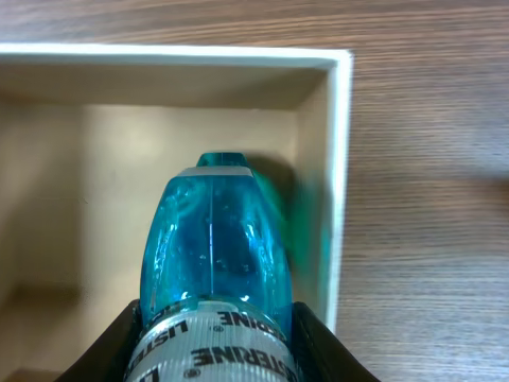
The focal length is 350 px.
Is the container seen at (47,133) to the gripper's left or to its right? -> Left
How much should the hand move in the plane at right angles to the fingers to point right at the bottle seen at (214,274)? Use inches. -> 0.1 inches left; 0.8 inches up
Does the TCP fall short of the container seen at (47,133) after 11 inches along its heading? True or false? -> False
